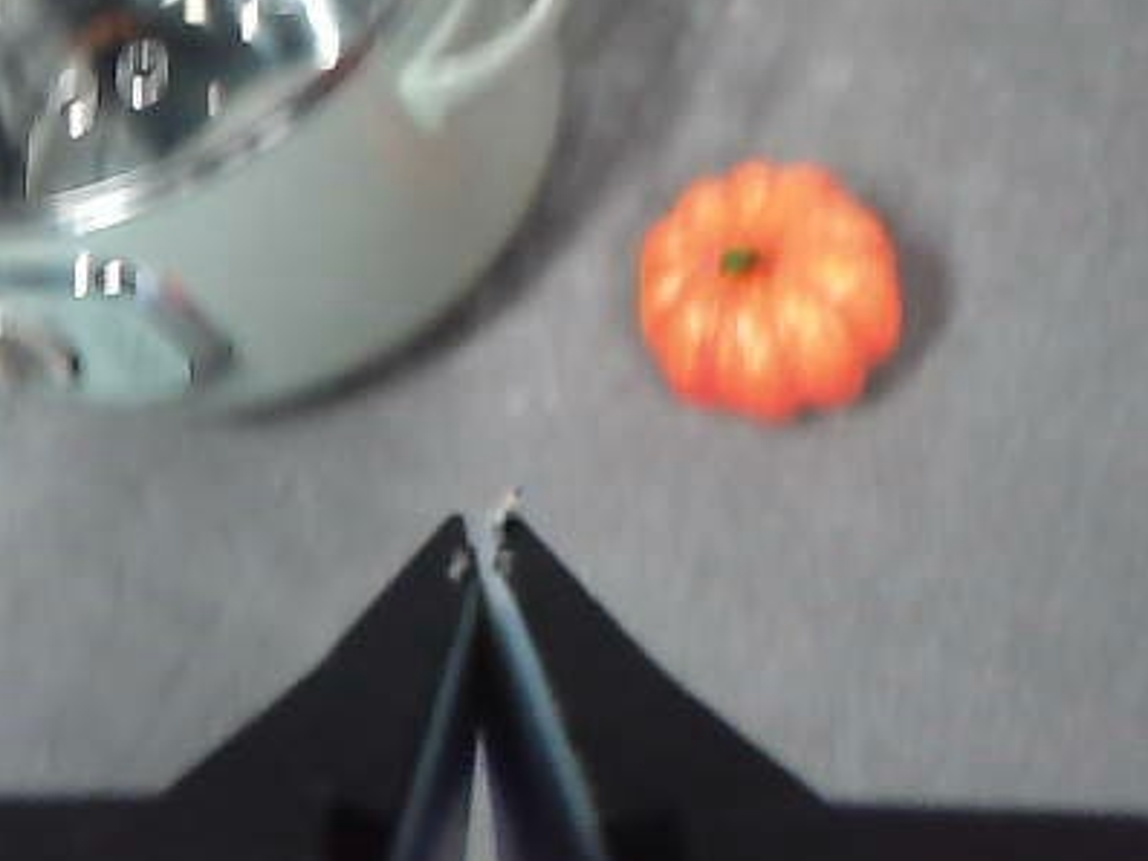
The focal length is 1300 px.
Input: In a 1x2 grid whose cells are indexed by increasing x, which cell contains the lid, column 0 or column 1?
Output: Column 0.
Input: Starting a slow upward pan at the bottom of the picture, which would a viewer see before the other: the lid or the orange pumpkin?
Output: The orange pumpkin.
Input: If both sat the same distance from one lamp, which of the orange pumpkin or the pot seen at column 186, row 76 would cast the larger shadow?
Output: The pot.
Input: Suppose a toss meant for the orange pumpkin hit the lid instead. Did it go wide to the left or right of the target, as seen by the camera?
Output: Left.
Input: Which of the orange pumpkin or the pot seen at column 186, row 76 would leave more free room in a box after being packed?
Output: The orange pumpkin.
